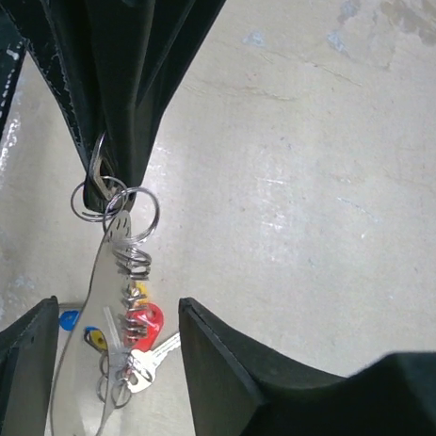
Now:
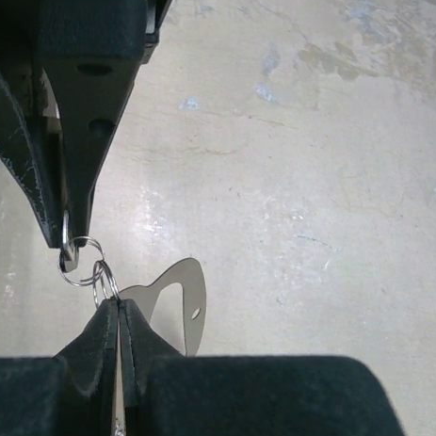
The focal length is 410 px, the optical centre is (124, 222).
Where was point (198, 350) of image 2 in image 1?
[222, 294]
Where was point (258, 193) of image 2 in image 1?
[310, 148]
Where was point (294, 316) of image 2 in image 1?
[323, 279]
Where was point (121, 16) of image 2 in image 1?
moved
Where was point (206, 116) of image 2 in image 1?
[270, 55]
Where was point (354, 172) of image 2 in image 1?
[412, 145]
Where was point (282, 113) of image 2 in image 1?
[350, 67]
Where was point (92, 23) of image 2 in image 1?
moved
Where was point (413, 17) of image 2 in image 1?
out of view
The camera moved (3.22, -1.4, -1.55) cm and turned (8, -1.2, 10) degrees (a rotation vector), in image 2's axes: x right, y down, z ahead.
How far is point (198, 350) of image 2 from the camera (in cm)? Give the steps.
Match in image 1: (222, 294)
Lens distortion: small
With the camera's turn undone = (222, 294) rotated by (-8, 1.2, -10) degrees = (251, 335)
Shift in x = 251 - 198 = 53 px
Pixels from centre = 251 - 124 = 127 px
Depth = (focal length · move right - pixels from centre · move ahead) / shift = (410 · 3.22 - 127 · (-1.55)) / 53 = (1320.2 - (-196.85)) / 53 = 1517.05 / 53 = 28.6 cm
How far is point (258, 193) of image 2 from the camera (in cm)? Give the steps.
Match in image 1: (310, 148)
Lens distortion: small
With the camera's turn undone = (310, 148) rotated by (-8, 1.2, -10) degrees = (306, 174)
Shift in x = 306 - 258 = 48 px
Pixels from centre = 306 - 124 = 182 px
Depth = (focal length · move right - pixels from centre · move ahead) / shift = (410 · 3.22 - 182 · (-1.55)) / 48 = (1320.2 - (-282.1)) / 48 = 1602.3 / 48 = 33.4 cm
